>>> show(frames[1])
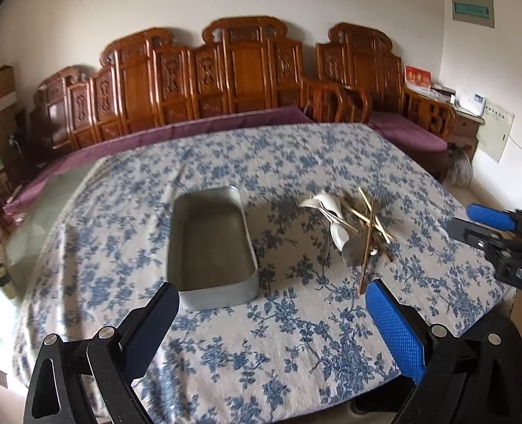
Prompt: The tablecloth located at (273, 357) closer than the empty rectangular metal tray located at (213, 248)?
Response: yes

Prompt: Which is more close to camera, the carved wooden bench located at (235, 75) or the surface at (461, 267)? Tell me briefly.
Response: Closer: the surface at (461, 267)

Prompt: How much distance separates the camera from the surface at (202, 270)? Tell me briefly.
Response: Approximately 347 millimetres.

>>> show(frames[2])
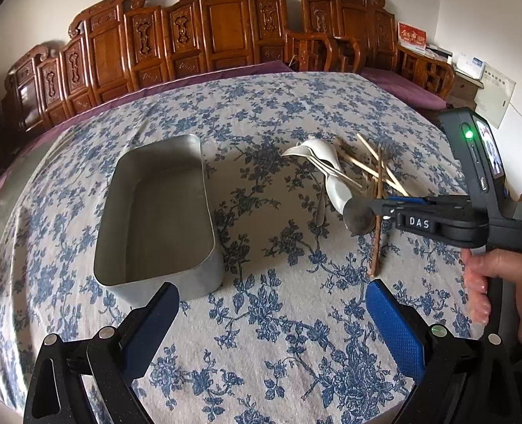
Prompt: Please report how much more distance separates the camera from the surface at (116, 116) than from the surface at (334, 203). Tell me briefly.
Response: 261 millimetres, approximately.

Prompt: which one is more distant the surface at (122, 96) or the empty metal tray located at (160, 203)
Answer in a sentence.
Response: The surface at (122, 96) is the farther one.

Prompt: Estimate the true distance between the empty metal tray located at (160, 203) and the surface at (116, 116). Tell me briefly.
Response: Roughly 447 millimetres in a straight line.

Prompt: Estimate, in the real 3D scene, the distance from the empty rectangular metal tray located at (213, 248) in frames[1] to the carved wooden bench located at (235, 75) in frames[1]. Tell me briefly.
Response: Looks like 1233 millimetres.

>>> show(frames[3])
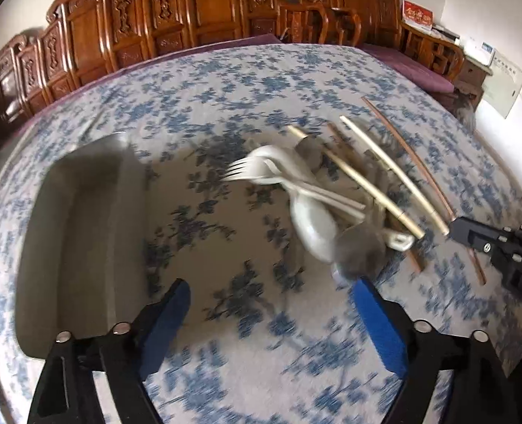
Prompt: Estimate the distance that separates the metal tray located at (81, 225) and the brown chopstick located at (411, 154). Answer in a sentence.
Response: I get 402 millimetres.

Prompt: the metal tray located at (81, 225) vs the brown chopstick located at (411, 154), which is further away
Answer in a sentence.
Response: The brown chopstick is the more distant one.

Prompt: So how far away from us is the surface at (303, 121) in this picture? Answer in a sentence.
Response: It's 279 millimetres away.

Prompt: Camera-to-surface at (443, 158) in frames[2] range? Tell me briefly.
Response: Looks like 345 millimetres.

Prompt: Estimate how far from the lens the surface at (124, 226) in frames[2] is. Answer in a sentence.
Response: The camera is 252 millimetres from the surface at (124, 226) in frames[2].

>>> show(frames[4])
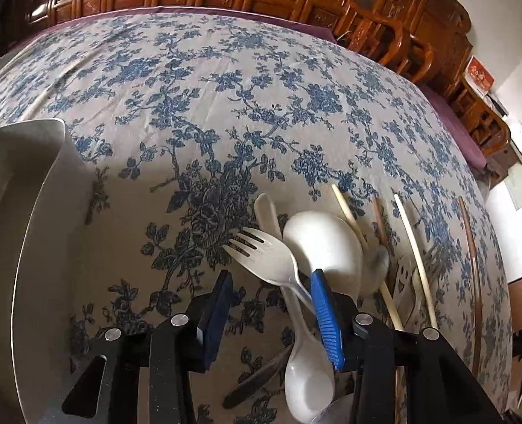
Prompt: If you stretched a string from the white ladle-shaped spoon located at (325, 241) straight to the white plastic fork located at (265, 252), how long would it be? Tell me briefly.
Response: 35 millimetres or so.

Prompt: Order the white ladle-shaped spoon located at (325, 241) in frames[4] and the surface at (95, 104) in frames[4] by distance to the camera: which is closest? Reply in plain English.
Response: Should be the white ladle-shaped spoon located at (325, 241) in frames[4].

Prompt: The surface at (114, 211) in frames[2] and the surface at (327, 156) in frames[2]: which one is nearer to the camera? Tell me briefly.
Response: the surface at (114, 211) in frames[2]

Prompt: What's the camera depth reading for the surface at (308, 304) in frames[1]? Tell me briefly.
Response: 295 millimetres from the camera.

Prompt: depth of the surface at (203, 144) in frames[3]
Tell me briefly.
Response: 256 millimetres, roughly.

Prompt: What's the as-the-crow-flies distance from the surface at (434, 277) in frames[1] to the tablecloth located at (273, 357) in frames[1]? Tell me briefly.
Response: Just about 293 millimetres.

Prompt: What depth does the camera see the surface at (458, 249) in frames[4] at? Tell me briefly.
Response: About 197 millimetres.

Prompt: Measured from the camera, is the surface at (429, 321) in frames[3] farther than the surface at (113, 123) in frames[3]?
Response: no

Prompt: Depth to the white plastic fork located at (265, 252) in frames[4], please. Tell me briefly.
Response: 132 millimetres from the camera.

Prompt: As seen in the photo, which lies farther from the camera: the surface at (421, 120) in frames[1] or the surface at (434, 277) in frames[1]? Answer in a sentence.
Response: The farther one is the surface at (421, 120) in frames[1].

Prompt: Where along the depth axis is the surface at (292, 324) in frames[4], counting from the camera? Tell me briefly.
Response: Roughly 126 millimetres from the viewpoint.

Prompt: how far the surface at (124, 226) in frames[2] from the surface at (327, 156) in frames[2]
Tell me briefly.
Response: Around 280 millimetres.

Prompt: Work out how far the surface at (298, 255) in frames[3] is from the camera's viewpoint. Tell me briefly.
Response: Somewhere near 175 millimetres.

